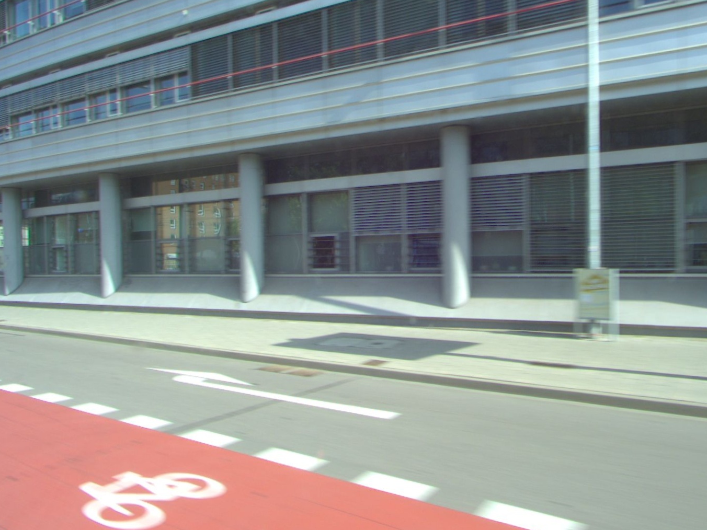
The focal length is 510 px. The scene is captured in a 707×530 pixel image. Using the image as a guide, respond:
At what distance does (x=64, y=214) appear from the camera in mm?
20103

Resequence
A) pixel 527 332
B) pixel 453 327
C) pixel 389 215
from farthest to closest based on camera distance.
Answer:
pixel 389 215 > pixel 453 327 > pixel 527 332

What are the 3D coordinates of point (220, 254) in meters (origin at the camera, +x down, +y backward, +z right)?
(-0.29, -16.20, -4.05)

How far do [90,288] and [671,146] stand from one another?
17.7 m

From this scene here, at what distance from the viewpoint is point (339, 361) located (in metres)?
8.20

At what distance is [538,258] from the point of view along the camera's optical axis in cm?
1163

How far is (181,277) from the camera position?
16.5m

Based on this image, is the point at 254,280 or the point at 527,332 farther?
the point at 254,280

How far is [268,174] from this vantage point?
49.4 ft

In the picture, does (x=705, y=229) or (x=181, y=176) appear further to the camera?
(x=181, y=176)

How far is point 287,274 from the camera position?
14.5 metres

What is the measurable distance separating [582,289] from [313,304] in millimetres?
6685

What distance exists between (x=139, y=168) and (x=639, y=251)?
14457 mm

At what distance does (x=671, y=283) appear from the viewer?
31.5 feet

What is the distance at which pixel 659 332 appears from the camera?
9157 mm

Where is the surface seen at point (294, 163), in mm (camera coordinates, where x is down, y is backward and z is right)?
(-2707, -14547, -1611)

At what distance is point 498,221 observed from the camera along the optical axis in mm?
11424

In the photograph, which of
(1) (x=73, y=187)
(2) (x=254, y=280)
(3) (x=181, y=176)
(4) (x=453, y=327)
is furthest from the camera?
(1) (x=73, y=187)

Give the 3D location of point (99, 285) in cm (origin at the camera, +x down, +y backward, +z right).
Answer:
(66, -1825, -860)

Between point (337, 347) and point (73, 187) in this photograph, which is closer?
point (337, 347)

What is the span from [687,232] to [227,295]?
1159 centimetres

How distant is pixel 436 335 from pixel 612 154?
5093 millimetres

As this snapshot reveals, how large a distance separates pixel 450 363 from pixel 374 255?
19.4ft
